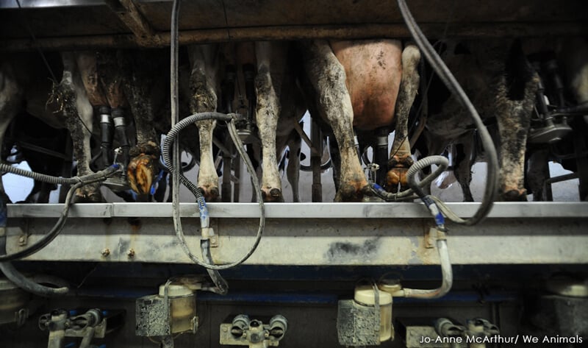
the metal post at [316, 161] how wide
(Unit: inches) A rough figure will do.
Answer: Approximately 2 inches
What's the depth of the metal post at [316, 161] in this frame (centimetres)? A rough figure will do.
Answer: Approximately 154 centimetres
